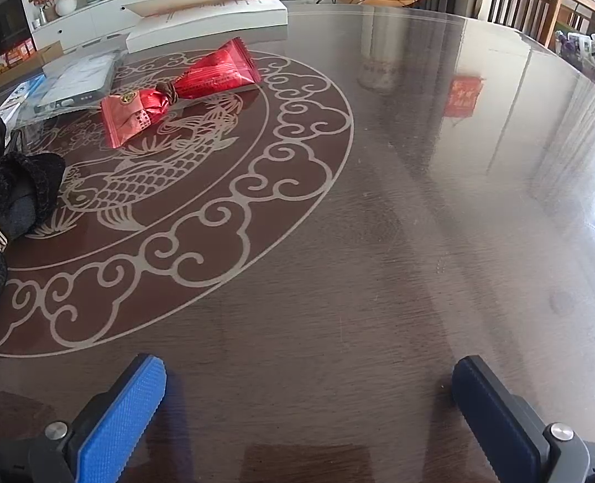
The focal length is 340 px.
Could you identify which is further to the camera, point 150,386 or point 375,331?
point 375,331

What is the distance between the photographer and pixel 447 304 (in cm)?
12.9

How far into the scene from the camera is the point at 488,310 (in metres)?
0.126

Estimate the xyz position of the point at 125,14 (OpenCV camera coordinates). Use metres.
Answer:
(-1.382, -1.841, 2.022)

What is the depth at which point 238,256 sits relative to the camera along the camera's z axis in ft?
0.483

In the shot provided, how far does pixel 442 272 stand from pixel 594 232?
126mm

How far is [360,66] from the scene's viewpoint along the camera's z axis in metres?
0.279

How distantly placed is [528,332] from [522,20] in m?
2.249

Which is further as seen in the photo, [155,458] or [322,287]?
[322,287]

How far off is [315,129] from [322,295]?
11.9 cm

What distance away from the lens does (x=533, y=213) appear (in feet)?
0.532

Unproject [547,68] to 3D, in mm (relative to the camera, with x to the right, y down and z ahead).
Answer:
(362, -263, 352)

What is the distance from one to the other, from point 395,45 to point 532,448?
15.26 inches

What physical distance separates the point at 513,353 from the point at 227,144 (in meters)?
0.189

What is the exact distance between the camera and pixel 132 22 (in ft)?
6.873

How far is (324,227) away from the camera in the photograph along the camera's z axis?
157mm

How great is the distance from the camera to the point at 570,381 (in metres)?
0.101

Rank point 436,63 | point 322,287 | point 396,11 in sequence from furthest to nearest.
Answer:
point 396,11 → point 436,63 → point 322,287

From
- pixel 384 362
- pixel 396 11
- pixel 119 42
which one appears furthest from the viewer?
pixel 396 11

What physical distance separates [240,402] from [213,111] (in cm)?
19.7

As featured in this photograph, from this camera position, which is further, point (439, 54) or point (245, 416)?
point (439, 54)

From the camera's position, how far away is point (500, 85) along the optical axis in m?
0.276

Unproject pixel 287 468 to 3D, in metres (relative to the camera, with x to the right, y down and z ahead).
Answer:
(-0.004, 0.073, 0.093)
